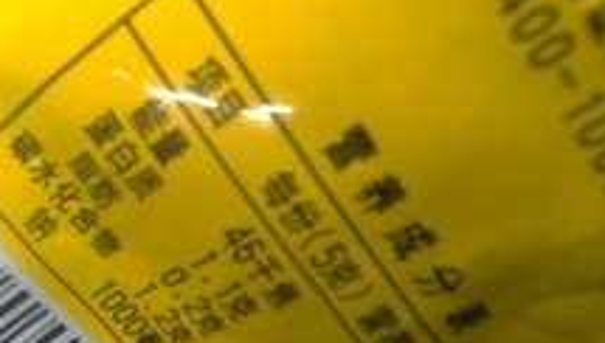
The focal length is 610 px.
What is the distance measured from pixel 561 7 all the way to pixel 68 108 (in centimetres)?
3.8

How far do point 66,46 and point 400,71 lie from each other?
0.087 feet

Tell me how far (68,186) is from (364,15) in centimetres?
2.8

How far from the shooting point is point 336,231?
5.2 cm

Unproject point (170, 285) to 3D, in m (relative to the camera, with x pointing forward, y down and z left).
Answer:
(0.054, 0.010, 0.012)

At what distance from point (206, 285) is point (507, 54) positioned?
0.03m

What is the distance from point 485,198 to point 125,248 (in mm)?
31

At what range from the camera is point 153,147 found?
0.165ft

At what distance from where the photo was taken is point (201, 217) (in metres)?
0.05

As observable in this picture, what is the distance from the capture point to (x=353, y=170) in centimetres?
5.1

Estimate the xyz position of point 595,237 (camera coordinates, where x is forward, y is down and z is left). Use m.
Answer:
(0.053, 0.005, -0.023)

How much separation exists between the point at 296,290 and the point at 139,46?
0.03 metres

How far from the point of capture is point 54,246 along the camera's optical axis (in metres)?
0.05

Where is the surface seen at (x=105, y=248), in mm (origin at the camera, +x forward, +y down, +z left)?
(53, 7, 18)

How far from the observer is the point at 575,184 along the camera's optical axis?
2.03 inches

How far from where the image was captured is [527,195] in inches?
2.03

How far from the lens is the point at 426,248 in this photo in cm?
5.3

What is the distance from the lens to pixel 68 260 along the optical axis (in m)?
0.05
